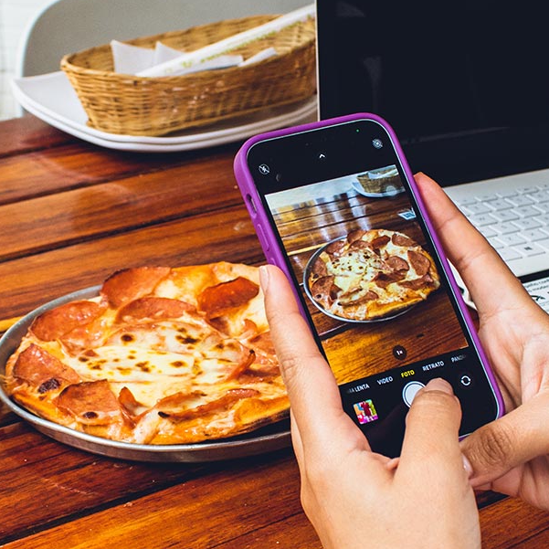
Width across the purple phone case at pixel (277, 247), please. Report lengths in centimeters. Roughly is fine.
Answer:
7 cm
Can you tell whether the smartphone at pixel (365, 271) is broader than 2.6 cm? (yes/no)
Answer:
yes
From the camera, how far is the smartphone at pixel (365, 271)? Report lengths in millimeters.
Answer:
608 mm
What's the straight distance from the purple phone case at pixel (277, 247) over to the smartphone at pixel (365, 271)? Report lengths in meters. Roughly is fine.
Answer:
0.04 m
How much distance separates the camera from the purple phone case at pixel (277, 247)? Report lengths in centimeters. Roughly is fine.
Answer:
59 cm
